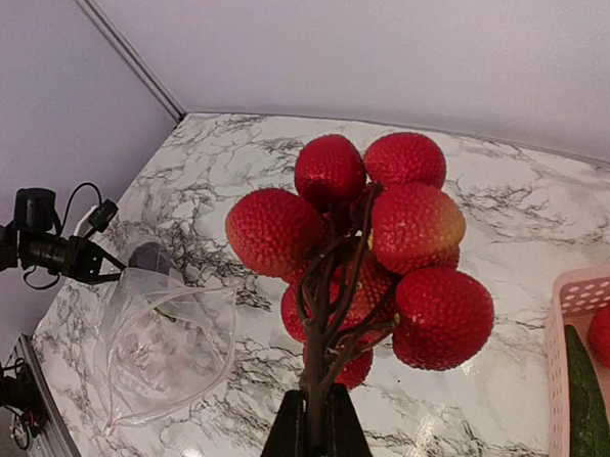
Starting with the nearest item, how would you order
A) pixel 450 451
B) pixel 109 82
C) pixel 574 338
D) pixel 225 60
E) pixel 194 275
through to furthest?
1. pixel 574 338
2. pixel 450 451
3. pixel 194 275
4. pixel 225 60
5. pixel 109 82

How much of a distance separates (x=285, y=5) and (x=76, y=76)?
0.571 m

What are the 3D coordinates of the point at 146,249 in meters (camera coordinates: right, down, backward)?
(-0.241, 0.033, -0.502)

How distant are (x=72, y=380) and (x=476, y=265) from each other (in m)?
0.669

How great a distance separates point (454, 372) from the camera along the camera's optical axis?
0.975 ft

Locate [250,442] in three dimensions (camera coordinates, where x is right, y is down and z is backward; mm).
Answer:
(-60, 236, -338)

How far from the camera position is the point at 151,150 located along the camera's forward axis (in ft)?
2.884

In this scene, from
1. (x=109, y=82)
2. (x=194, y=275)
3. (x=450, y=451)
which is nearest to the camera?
(x=450, y=451)

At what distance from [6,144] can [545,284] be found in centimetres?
97.6

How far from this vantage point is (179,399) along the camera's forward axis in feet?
1.310

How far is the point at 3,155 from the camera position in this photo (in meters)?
0.573

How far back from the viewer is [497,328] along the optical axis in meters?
0.300

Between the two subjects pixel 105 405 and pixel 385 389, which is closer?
pixel 385 389

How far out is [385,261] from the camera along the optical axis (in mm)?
128

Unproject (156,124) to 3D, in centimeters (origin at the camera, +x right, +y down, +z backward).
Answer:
(-40.4, -28.3, -87.3)

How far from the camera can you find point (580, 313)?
0.256 metres

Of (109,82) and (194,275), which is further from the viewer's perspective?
(109,82)

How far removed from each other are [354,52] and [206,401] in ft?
1.632

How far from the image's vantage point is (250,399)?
1.208 ft

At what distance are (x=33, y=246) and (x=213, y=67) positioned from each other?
1.572ft

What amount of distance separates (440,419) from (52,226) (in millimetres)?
604

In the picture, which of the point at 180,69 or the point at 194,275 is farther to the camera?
the point at 180,69

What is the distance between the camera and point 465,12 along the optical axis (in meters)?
0.306
